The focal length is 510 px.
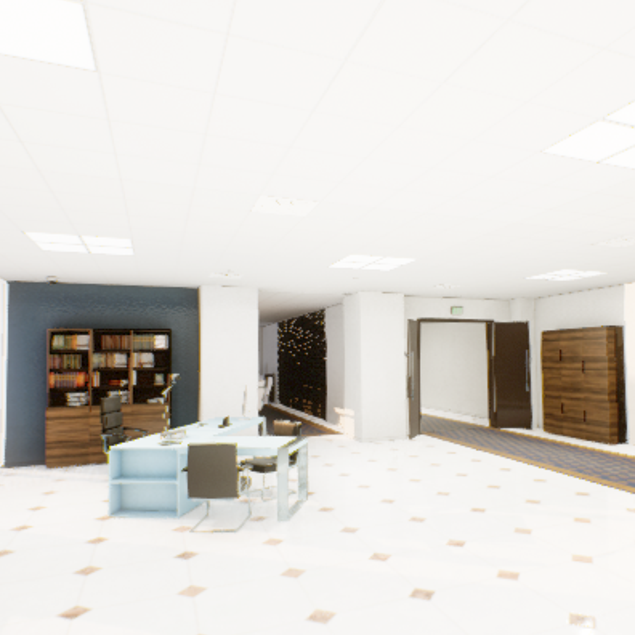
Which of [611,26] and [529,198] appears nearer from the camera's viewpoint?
[611,26]

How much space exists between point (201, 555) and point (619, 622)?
328 cm

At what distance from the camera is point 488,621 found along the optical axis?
3111 millimetres

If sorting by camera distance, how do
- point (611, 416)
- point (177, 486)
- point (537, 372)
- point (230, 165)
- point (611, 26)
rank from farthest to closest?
1. point (537, 372)
2. point (611, 416)
3. point (177, 486)
4. point (230, 165)
5. point (611, 26)

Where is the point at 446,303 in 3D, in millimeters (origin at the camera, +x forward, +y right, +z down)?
(11315, 2968, -295)

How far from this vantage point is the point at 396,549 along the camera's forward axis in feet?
14.5

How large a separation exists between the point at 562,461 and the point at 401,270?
3.93 m

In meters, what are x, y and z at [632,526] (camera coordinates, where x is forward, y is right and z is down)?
(4.62, 3.09, 2.05)

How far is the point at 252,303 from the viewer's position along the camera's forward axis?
970 cm

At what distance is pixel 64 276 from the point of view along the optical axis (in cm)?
853

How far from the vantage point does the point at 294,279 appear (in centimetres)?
875

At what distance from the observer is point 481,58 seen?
7.29 feet

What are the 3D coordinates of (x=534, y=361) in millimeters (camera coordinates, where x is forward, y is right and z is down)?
(11423, 5114, 1039)

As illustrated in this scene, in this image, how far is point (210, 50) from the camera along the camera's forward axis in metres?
2.28

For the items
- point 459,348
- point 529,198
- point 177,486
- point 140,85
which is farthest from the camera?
point 459,348

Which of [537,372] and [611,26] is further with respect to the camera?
[537,372]

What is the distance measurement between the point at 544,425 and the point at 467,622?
8430 mm

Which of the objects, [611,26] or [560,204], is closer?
[611,26]

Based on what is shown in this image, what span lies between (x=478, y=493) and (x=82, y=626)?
4370 mm

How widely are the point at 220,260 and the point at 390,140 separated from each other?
170 inches

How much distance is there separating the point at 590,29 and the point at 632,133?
3.90 ft

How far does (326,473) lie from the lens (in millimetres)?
7450

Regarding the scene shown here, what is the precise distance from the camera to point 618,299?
925 cm
